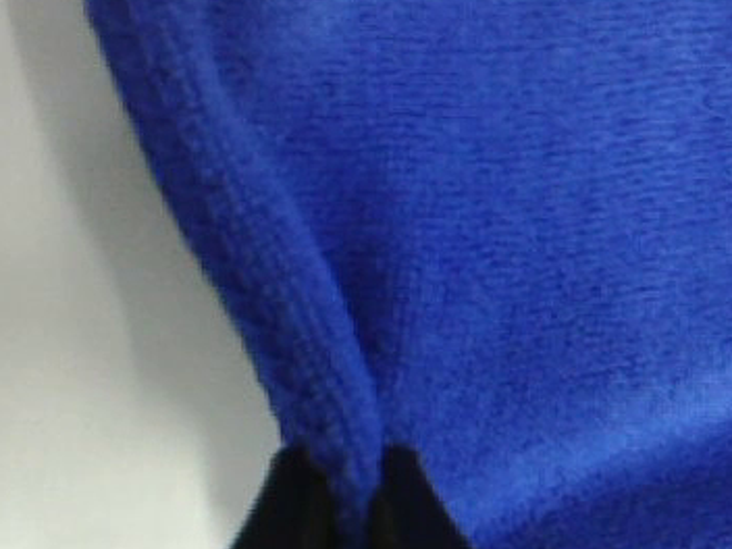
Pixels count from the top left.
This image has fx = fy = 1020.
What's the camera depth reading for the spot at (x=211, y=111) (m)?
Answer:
0.117m.
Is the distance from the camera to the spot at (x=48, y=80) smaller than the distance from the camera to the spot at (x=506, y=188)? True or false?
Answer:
True.
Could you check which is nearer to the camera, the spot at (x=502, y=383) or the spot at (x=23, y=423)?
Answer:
The spot at (x=23, y=423).
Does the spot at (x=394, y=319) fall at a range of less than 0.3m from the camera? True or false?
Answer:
True.
